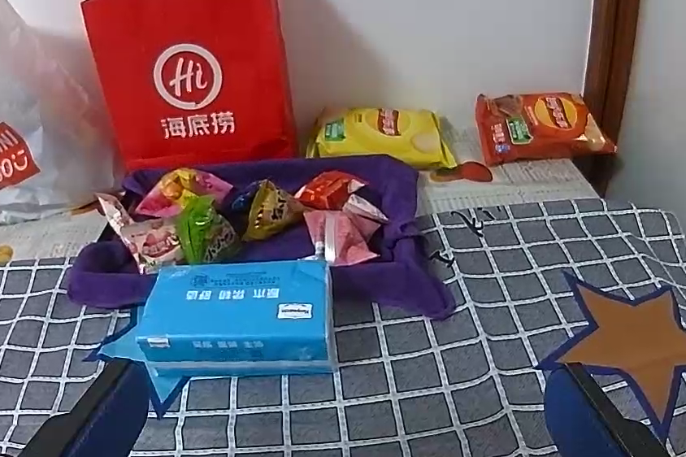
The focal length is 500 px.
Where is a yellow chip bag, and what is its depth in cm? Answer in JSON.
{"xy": [407, 136], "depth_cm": 64.3}
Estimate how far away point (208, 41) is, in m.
0.527
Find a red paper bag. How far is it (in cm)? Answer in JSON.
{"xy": [185, 47], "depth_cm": 52.9}
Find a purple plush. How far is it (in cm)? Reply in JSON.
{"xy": [104, 279], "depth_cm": 44.8}
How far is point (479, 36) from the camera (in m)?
0.664
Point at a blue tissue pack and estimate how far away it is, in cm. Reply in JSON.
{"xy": [236, 319], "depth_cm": 37.6}
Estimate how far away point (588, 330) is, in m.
0.406
